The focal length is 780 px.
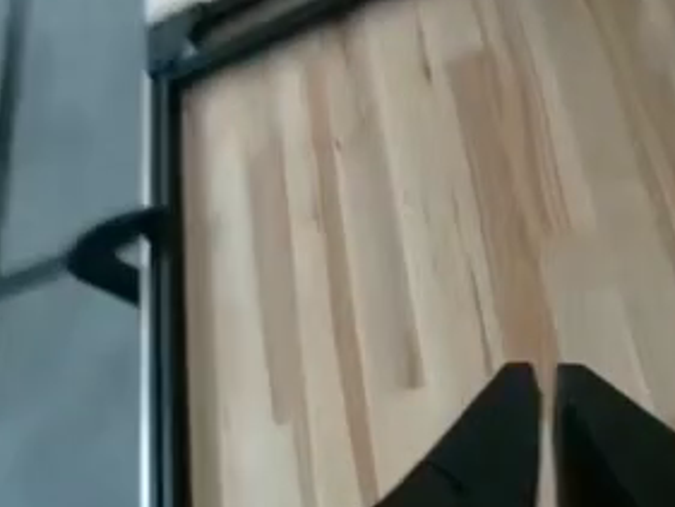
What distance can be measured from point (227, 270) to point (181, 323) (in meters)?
0.051

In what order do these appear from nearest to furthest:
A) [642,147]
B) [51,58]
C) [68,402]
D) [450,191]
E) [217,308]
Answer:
[642,147] → [450,191] → [217,308] → [68,402] → [51,58]

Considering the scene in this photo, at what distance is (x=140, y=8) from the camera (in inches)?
92.16

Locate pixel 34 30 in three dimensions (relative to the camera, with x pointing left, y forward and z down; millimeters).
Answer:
(892, 2566, -673)

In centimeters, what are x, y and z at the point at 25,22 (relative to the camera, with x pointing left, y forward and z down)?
(93.4, 260.8, -70.5)

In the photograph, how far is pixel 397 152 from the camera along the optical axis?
573 millimetres

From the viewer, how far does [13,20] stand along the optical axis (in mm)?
2646

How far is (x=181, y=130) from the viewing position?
70.3 centimetres

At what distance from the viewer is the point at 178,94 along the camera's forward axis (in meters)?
0.717

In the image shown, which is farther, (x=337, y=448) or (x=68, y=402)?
(x=68, y=402)

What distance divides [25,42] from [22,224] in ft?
2.212

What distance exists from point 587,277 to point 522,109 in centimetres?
13.9

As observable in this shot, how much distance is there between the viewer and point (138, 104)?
7.116 ft

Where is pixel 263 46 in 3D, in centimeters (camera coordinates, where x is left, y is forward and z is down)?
(6.0, 68.9, -17.5)

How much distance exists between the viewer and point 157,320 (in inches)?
24.12

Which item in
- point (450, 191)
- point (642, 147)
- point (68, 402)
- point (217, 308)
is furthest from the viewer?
point (68, 402)

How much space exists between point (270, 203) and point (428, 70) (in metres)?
0.158

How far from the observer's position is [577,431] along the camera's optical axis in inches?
3.50

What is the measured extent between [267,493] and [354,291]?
14.4cm

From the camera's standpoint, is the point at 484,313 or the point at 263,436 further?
the point at 263,436

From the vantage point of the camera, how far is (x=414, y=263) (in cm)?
52.9

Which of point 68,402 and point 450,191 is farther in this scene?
point 68,402

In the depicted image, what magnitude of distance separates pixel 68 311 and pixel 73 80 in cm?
73.1
